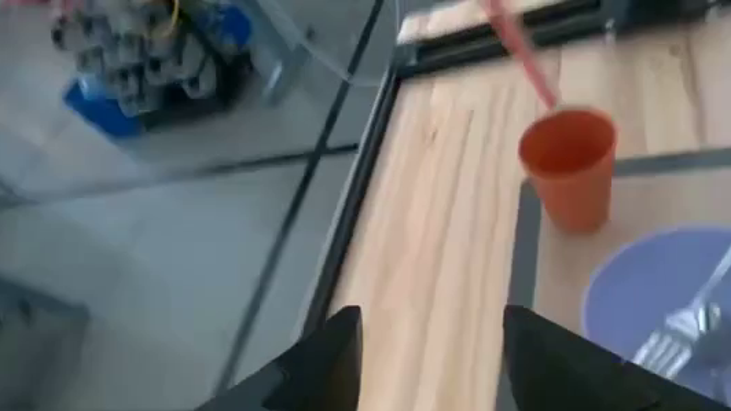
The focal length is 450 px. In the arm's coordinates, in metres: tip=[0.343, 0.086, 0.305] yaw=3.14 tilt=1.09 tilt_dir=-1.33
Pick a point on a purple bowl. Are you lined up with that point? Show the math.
Purple bowl: pixel (722, 309)
Where the gripper would land if it went straight down: below the picture
Error right in the picture ≈ 0.134 m
Error up in the picture ≈ 0.125 m
Picture right, in the arm's axes = (cos(yaw), sin(yaw)) = (cos(3.14), sin(3.14)) = (-1.000, 0.002)
Picture up, in the arm's axes = (-sin(yaw), cos(yaw)) = (-0.002, -1.000)
Move = error right · picture right + error up · picture up = 0.134 · (-1.000, 0.002) + 0.125 · (-0.002, -1.000) = (-0.134, -0.125) m
Goal = tip + move = (0.343, 0.086) + (-0.134, -0.125) = (0.209, -0.039) m
Length of the move = √((-0.134)² + (-0.125)²) = 0.183 m
Lined up (within 0.02 m)? 0.183 ≥ 0.02, so no
